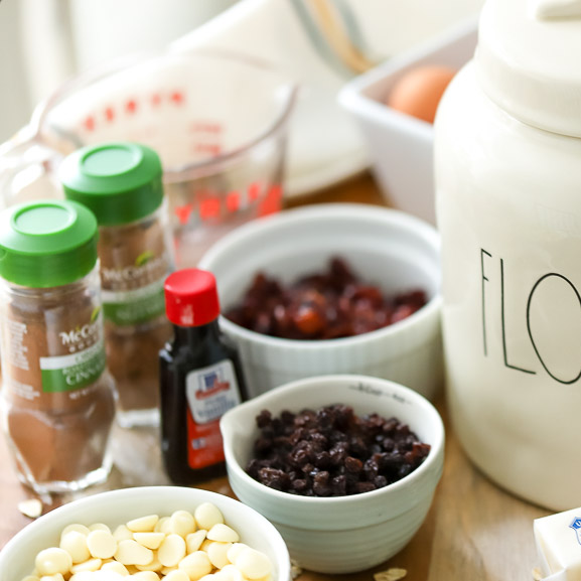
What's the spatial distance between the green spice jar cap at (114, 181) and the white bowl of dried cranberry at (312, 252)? 13.1 cm.
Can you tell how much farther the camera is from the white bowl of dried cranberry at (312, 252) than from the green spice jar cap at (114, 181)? 10.9 cm.
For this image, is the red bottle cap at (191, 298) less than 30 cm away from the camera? No.
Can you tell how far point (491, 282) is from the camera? 63.1 cm.
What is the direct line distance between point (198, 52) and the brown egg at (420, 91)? 11.2 cm.
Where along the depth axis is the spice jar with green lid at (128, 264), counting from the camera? 68.7 cm.
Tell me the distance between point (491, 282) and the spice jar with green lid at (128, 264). 15.4 cm.
